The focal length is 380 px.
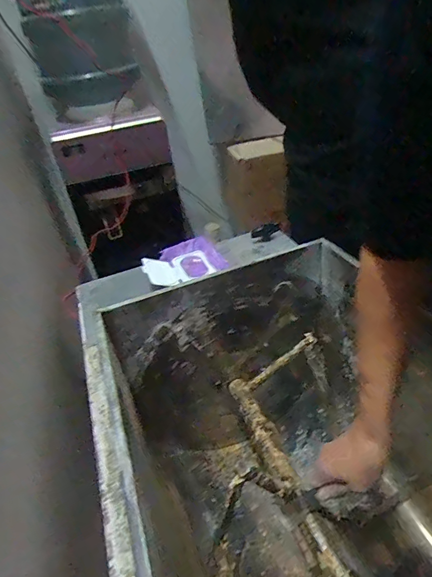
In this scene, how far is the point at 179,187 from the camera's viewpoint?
1164 mm

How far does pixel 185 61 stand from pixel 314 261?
2.524ft

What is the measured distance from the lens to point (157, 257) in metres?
0.691

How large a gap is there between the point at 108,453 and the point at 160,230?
0.883m

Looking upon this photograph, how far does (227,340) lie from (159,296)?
0.506ft

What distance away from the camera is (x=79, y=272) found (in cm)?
107.8

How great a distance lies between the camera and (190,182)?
3.941ft

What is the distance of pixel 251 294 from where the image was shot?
61.0cm

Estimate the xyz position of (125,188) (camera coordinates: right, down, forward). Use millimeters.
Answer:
(-244, -269, 1027)

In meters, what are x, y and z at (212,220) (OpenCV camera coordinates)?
(-0.012, -0.242, 1.351)

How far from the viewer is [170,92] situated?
102.5cm

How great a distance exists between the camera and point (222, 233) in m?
1.392

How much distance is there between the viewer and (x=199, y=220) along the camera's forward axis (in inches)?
51.99

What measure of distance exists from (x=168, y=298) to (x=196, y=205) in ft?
2.551

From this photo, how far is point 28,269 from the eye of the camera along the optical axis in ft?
3.001

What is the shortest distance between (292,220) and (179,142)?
0.526 m

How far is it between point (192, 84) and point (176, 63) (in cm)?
8.2

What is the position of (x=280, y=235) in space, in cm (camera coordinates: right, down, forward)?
(12.5, -10.3, 74.1)

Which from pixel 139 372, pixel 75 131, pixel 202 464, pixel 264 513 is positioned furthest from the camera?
pixel 75 131

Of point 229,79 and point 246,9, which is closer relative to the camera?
point 246,9

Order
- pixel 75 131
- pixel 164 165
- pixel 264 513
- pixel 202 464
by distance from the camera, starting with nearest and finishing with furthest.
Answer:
pixel 264 513 < pixel 202 464 < pixel 75 131 < pixel 164 165

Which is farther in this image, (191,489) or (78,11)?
(78,11)

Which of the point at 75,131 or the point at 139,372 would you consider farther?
the point at 75,131
